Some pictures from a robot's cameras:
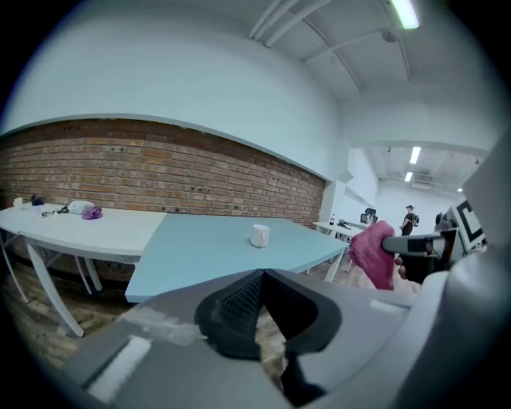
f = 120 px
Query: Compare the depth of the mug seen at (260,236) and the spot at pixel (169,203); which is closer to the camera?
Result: The mug seen at (260,236).
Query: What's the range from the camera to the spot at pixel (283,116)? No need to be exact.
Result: 97 cm.
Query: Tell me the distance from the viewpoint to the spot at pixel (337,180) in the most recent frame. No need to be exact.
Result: 155 cm.
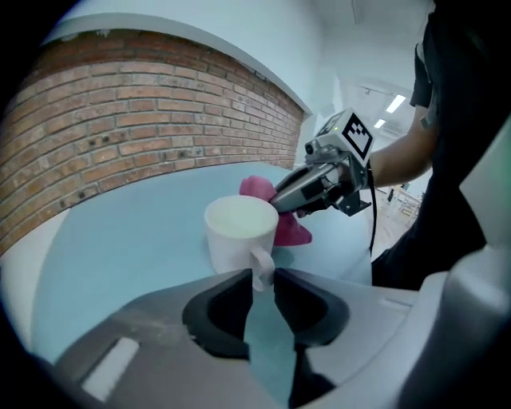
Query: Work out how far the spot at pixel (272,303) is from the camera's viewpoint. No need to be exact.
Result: 12 cm.
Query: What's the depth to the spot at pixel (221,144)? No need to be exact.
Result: 65 cm.
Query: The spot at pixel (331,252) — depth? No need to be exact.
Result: 20 cm.
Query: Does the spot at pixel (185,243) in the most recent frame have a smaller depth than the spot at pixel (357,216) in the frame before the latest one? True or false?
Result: True.
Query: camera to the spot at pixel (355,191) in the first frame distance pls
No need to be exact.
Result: 213 cm.
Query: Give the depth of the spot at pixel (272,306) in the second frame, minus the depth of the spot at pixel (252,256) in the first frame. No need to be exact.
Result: -33 cm.
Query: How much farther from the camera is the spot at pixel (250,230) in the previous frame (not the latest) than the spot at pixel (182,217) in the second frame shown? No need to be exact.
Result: 52 cm.
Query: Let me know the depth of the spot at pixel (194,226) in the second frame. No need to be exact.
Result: 23 cm.
